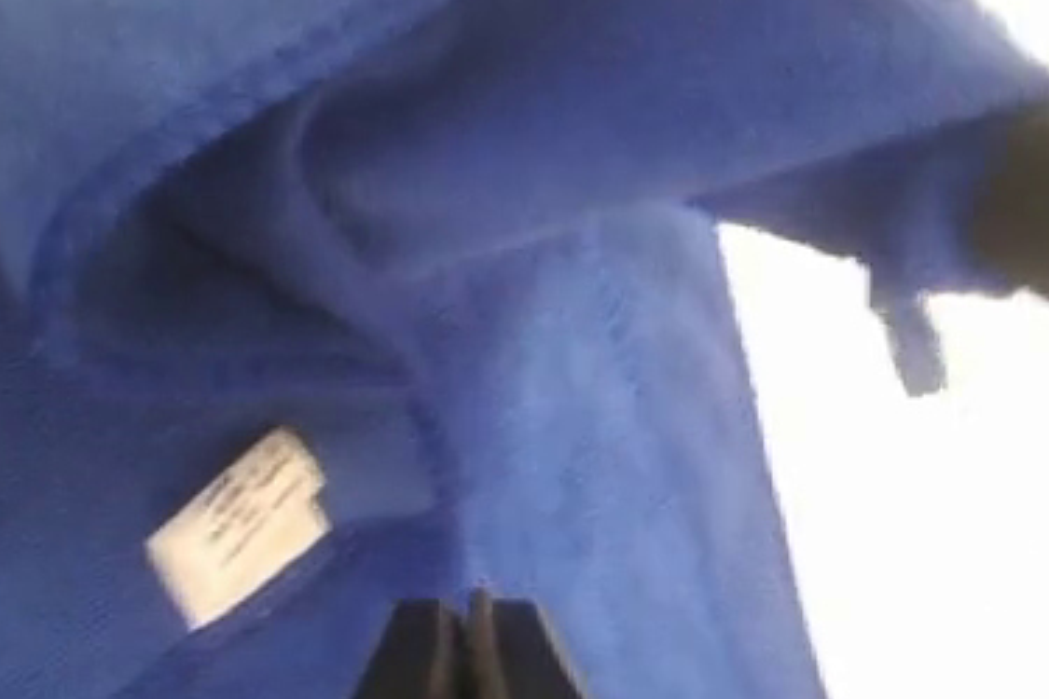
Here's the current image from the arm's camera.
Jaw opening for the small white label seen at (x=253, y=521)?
1.8 cm
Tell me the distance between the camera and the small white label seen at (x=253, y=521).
21.5 cm
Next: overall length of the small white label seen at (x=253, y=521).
2.9 cm
